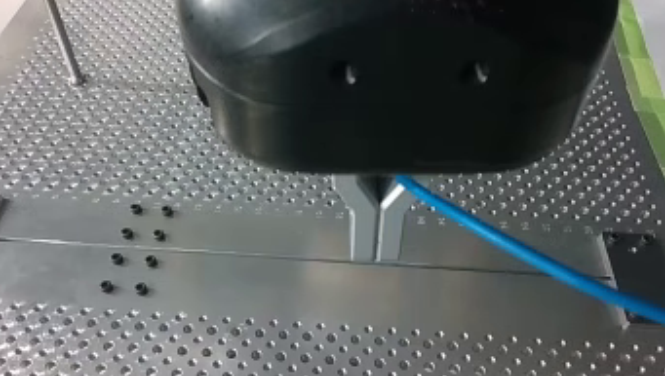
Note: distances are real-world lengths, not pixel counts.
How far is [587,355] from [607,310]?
0.170 ft

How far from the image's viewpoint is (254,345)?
0.479m

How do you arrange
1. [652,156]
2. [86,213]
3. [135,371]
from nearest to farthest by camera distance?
[135,371] → [86,213] → [652,156]

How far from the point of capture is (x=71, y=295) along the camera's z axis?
1.667 ft

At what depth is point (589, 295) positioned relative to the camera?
1.708ft

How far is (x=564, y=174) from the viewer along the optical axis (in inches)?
24.51

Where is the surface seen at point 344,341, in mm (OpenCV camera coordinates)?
(10, 127, 484)

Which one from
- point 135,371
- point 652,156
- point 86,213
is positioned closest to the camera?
point 135,371

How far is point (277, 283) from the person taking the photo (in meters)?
0.522

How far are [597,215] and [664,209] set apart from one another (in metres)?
0.069

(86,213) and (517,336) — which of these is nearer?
(517,336)

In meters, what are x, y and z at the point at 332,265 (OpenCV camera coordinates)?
(0.000, 0.071, 0.536)

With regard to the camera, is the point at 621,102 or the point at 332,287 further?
the point at 621,102

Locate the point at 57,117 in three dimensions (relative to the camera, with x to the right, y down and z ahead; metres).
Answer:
(-0.306, -0.078, 0.666)

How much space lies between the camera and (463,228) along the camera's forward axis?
1.871 ft

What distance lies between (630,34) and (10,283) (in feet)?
2.594

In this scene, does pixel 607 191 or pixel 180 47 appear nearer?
pixel 607 191

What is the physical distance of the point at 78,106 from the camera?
0.681 meters

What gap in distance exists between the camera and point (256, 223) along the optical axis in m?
0.569

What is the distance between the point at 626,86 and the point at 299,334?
1.686ft

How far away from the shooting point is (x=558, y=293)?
1.711ft

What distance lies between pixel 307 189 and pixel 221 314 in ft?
0.531

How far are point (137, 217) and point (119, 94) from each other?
7.68 inches
